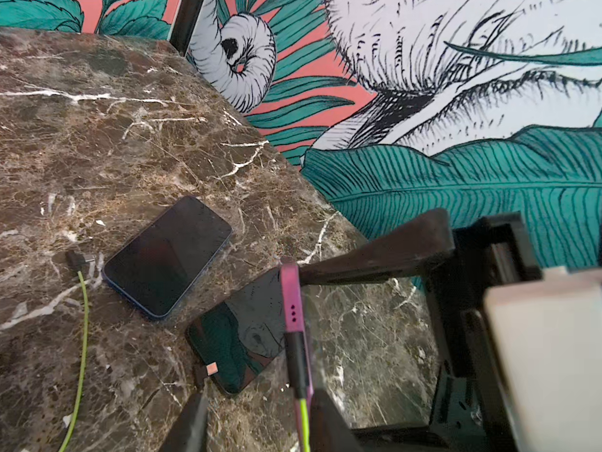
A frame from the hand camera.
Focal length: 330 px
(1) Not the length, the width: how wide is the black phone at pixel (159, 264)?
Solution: 7.1 cm
